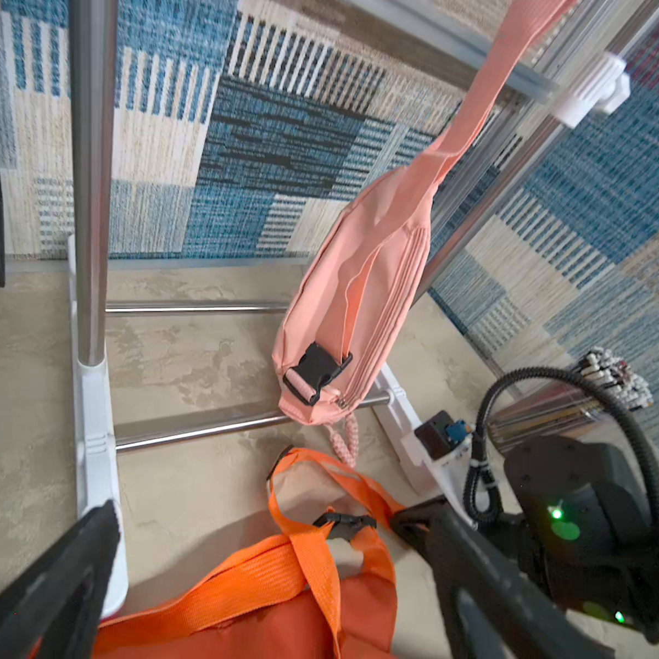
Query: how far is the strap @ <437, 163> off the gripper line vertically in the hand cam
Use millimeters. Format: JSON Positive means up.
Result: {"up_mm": 60}
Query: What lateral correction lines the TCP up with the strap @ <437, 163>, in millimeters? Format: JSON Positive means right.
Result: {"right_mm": 133}
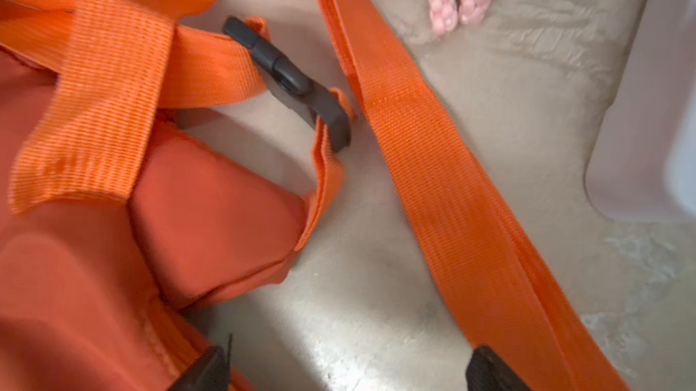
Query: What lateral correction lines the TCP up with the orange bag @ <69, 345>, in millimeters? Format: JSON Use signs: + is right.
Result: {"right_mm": -108}
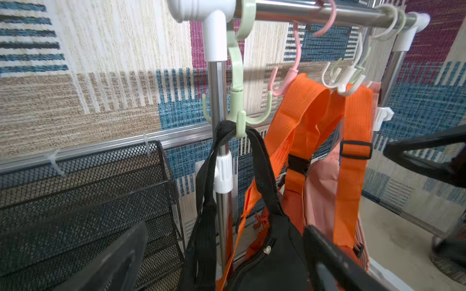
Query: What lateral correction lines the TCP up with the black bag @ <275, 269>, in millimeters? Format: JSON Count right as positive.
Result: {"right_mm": 75}
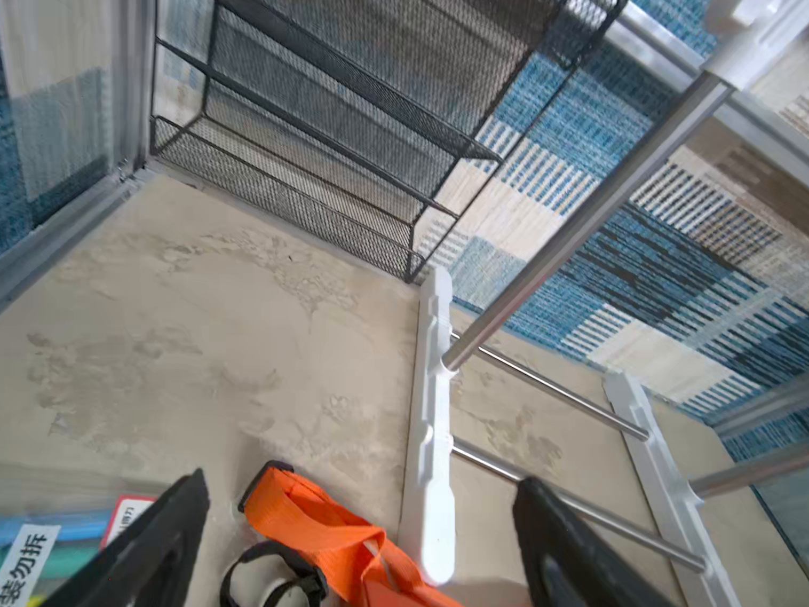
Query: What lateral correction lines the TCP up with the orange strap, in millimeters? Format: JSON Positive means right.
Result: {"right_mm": -49}
